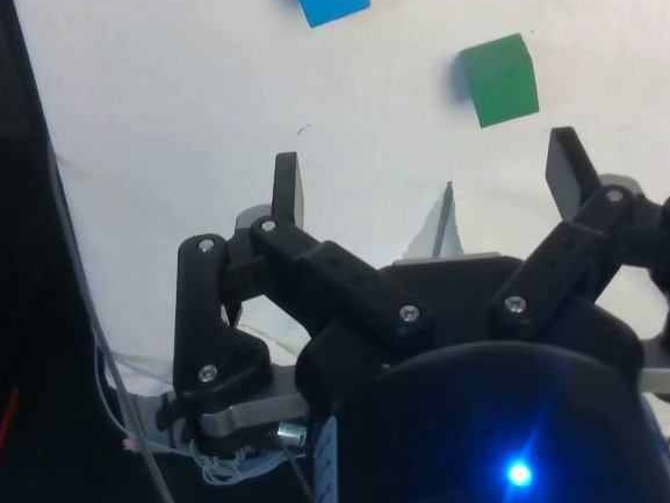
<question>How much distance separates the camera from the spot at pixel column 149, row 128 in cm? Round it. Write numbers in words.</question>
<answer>sixty-six centimetres</answer>
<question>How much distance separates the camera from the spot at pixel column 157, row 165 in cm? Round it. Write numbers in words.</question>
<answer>sixty-eight centimetres</answer>
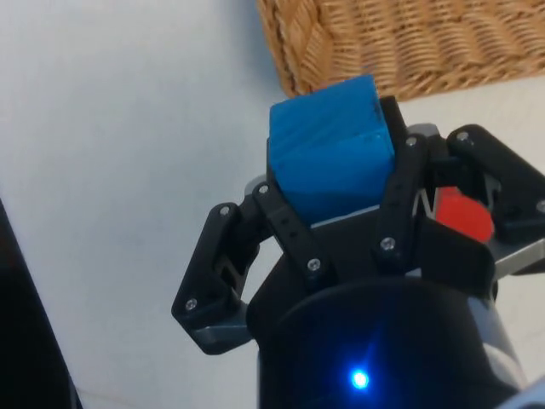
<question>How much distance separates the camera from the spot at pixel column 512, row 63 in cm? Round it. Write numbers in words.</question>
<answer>thirty-five centimetres</answer>
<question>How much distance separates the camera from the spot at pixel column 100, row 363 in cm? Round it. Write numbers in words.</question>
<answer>sixty-two centimetres</answer>
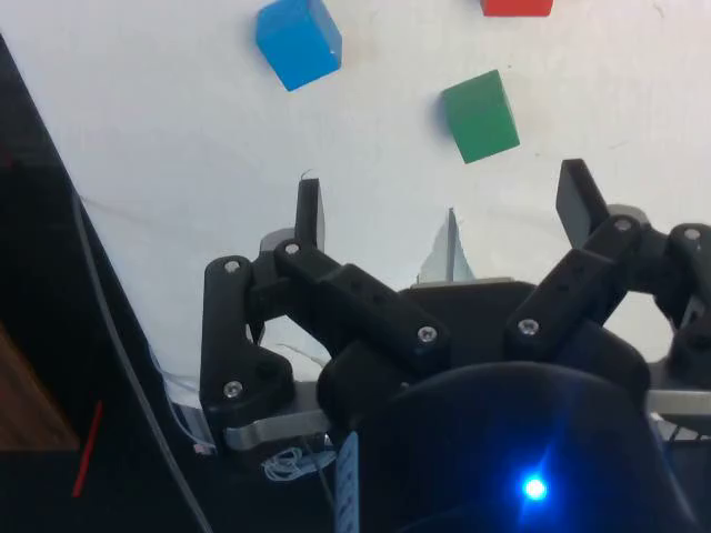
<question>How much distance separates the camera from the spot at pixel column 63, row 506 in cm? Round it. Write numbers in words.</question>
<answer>one hundred seven centimetres</answer>
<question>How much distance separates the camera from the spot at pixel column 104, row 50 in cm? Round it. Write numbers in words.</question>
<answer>fifty-eight centimetres</answer>
